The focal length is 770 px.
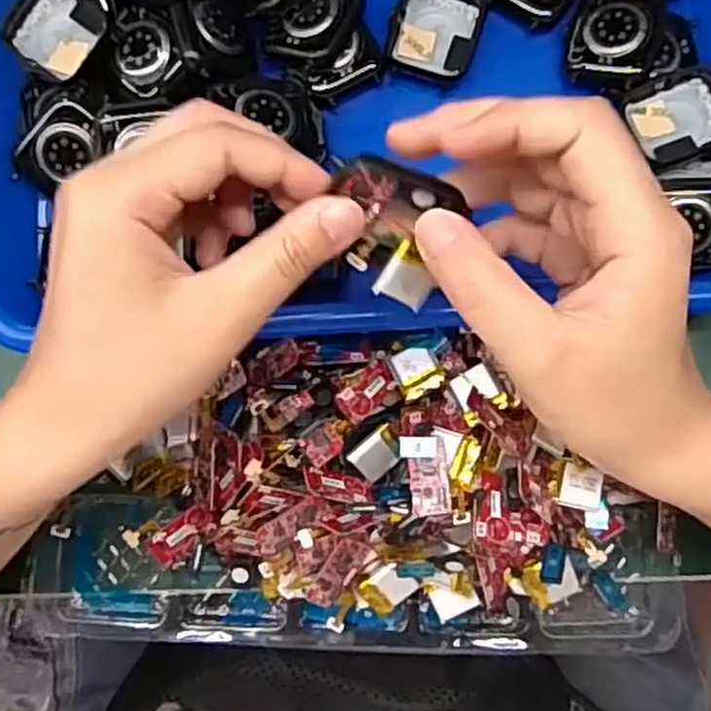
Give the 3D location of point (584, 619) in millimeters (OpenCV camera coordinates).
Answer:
(95, 110, 321)

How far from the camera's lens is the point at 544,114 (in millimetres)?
214

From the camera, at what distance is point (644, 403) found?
0.233 m

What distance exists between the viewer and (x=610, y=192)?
0.215 m

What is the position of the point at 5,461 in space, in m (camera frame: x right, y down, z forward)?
(-0.107, 0.032, 0.236)

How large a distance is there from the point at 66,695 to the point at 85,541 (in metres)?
0.268

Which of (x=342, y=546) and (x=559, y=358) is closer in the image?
(x=559, y=358)

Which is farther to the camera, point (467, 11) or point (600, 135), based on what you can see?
point (467, 11)

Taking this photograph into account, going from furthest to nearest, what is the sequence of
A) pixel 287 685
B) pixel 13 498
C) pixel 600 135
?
pixel 287 685, pixel 13 498, pixel 600 135

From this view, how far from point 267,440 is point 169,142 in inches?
4.86

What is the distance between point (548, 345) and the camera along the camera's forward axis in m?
0.222

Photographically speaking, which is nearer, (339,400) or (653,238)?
(653,238)

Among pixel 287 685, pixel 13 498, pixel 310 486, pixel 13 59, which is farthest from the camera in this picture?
pixel 287 685

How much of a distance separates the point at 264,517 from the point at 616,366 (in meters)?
0.140

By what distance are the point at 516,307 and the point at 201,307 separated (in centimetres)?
9.0

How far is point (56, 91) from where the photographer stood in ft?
1.022

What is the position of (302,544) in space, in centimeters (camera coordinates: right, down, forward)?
(-2.0, 7.2, 29.3)

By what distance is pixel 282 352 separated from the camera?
0.303 metres

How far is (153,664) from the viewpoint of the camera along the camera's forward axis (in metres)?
0.413

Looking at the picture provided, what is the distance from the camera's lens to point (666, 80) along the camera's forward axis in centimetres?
32.0

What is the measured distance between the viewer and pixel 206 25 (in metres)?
0.311

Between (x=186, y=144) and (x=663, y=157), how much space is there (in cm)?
19.8

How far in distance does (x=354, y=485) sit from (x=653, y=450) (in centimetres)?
11.2
